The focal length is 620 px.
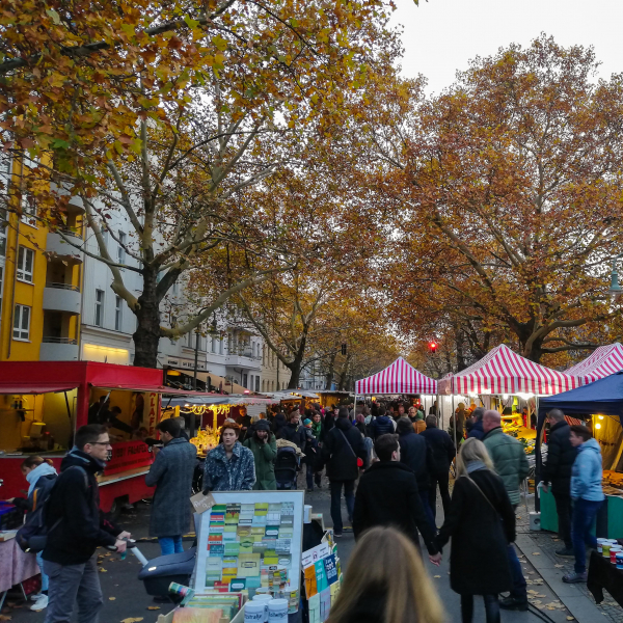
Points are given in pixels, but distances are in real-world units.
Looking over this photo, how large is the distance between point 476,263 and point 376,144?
6109mm

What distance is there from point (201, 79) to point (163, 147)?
33.0 ft

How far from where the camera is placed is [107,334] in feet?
114

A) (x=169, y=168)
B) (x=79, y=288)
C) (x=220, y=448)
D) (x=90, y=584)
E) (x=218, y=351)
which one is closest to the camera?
(x=90, y=584)

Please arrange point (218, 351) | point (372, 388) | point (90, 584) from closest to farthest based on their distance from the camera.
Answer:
point (90, 584) → point (372, 388) → point (218, 351)

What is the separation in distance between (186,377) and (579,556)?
27.6m

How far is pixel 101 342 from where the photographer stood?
34156mm

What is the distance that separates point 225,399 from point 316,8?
391 inches

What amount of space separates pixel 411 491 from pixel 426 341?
23891mm

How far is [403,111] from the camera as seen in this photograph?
2442cm

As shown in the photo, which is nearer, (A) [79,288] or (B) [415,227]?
(B) [415,227]

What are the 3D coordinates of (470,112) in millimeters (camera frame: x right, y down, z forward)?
(6294, -7852, 24516)

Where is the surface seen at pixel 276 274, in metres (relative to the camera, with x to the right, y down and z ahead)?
(-1.44, -1.53, 25.70)

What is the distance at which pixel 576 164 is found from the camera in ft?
76.5

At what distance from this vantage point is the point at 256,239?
18266 millimetres

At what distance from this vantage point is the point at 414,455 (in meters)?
8.91

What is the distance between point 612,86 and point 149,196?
18486mm

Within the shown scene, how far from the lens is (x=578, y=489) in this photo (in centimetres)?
733

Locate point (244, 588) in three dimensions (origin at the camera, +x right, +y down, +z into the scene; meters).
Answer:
(-0.53, 2.20, 4.94)

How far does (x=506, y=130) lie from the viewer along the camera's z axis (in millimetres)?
23109

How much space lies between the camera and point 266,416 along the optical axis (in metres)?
24.7

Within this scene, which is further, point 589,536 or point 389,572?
point 589,536

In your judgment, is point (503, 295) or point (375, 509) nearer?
point (375, 509)
